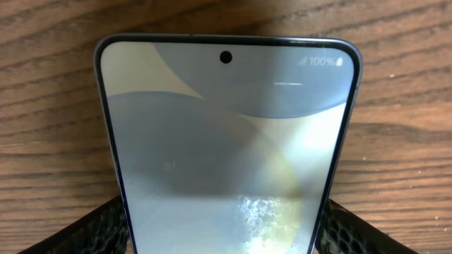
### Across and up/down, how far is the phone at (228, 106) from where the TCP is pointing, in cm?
right 0.2, up 4.8

